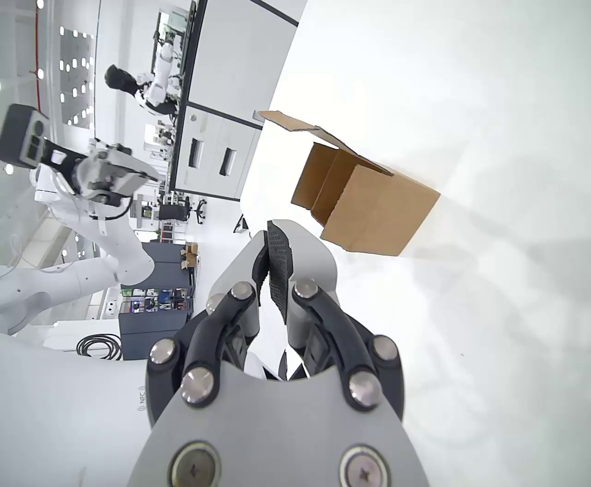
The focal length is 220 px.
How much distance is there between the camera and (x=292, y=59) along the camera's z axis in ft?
1.680

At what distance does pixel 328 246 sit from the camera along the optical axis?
0.355 meters

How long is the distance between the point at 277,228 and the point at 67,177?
38.1 centimetres

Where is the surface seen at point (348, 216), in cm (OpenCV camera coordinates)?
(5.2, -1.6, 18.4)

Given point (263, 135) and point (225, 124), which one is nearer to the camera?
point (263, 135)

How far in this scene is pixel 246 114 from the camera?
82.7cm

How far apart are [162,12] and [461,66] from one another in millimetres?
6607

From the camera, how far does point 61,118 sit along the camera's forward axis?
4.610 meters

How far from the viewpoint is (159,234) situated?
15.688 ft

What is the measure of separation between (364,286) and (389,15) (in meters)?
0.378

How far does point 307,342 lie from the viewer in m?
0.083

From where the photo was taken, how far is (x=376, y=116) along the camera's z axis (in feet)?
0.964

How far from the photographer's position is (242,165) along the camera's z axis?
95.0cm

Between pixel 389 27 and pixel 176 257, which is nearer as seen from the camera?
pixel 389 27

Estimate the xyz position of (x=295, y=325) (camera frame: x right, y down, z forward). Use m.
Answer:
(0.003, 0.033, 0.082)

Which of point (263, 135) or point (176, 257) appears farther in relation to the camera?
point (176, 257)

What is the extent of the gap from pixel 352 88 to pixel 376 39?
70mm
